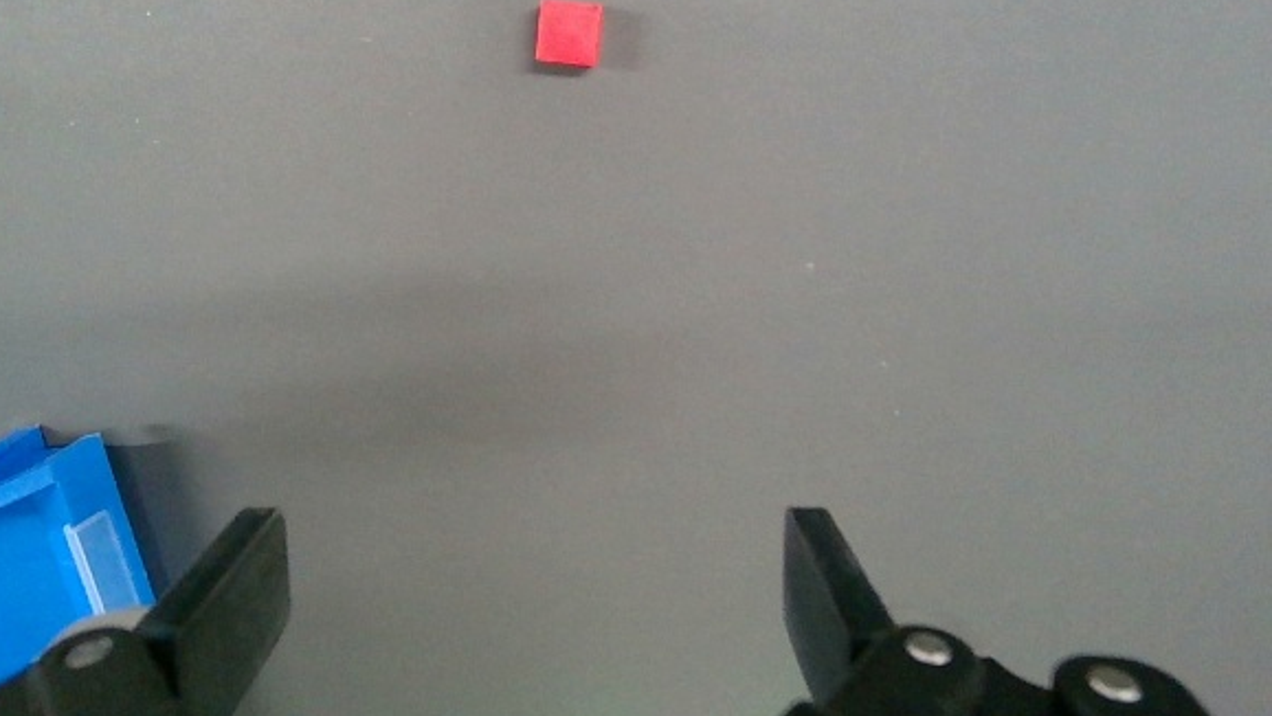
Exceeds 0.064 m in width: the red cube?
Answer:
Nope
